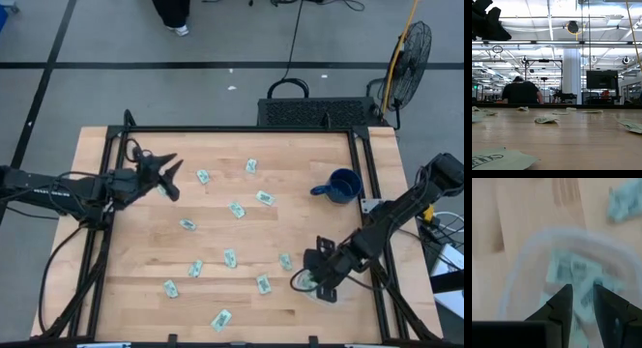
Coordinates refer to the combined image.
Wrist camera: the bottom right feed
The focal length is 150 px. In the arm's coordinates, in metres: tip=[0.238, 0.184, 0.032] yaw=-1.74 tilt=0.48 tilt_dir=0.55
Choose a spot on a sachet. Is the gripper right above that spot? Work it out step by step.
Sachet: at (583, 305)
Spot straight below the gripper: (590, 283)
Error right in the image: about -0.007 m
Error up in the image: about -0.022 m
Image right, in the arm's axes = (cos(yaw), sin(yaw)) = (cos(-1.74), sin(-1.74)) = (-0.168, -0.986)
Image up, in the arm's axes = (-sin(yaw), cos(yaw)) = (0.986, -0.168)
Move = error right * image right + error up * image up = -0.007 * (-0.168, -0.986) + (-0.022) * (0.986, -0.168) = (-0.021, 0.011) m
Target = tip + move = (0.238, 0.184) + (-0.021, 0.011) = (0.217, 0.195) m
Distance to move = sqrt((-0.021)^2 + 0.011^2) = 0.024 m
Lined up (within 0.02 m)? 0.024 >= 0.02, so no
